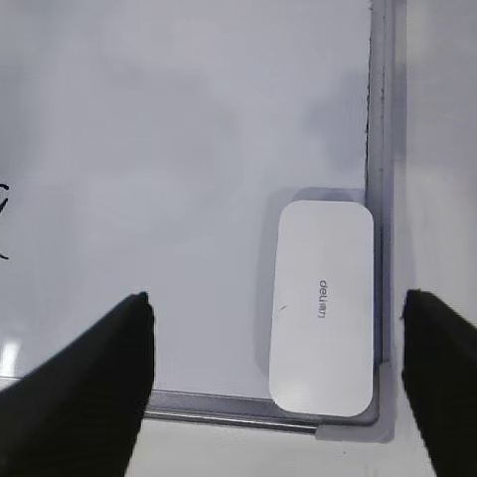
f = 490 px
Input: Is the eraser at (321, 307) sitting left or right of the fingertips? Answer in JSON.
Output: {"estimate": "right"}
